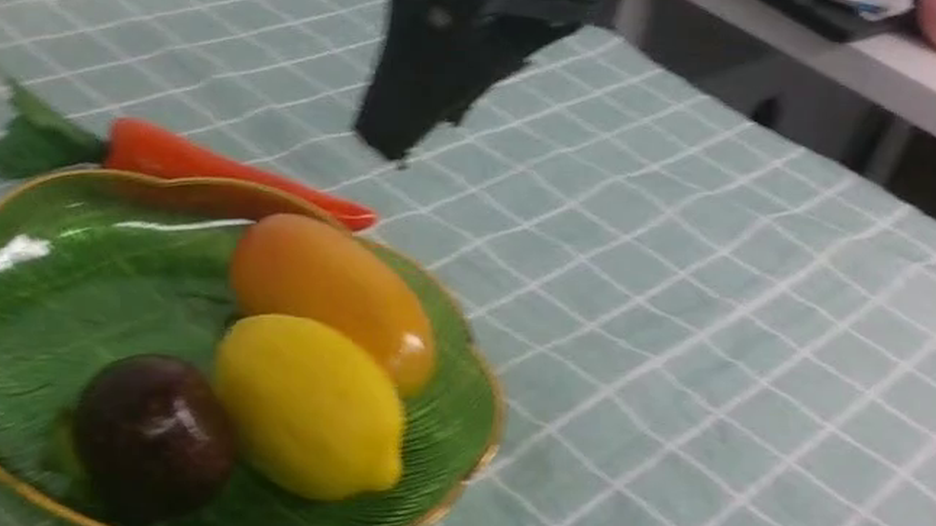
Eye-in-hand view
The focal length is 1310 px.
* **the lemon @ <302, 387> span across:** 70 millimeters
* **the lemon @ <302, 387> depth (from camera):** 500 millimeters
